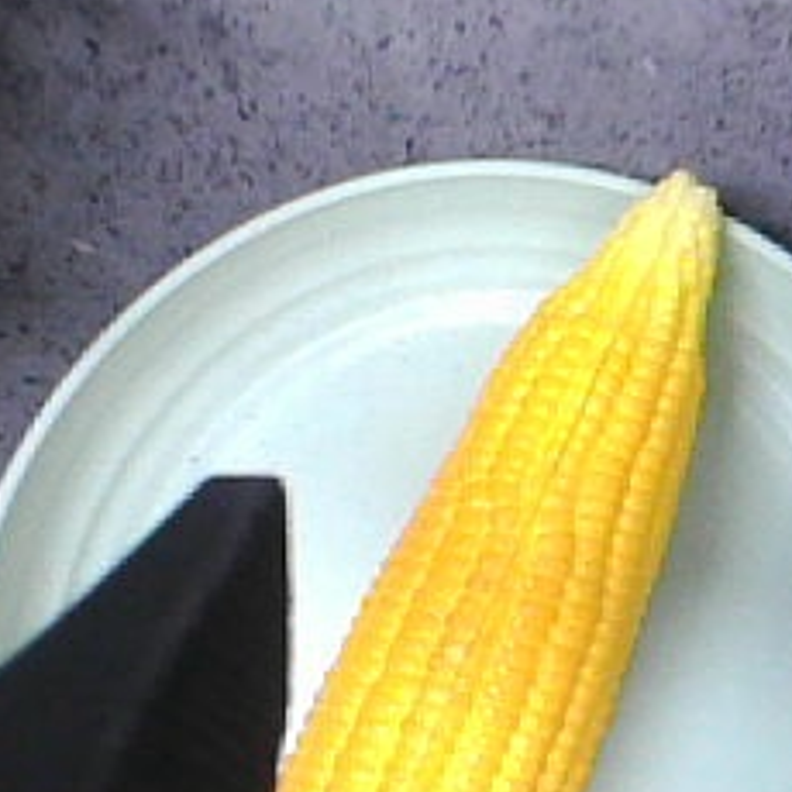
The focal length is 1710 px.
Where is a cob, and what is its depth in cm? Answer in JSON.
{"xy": [435, 773], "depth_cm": 29.3}
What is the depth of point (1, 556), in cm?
32.3
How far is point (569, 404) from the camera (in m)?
0.312
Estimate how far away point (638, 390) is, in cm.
31.4
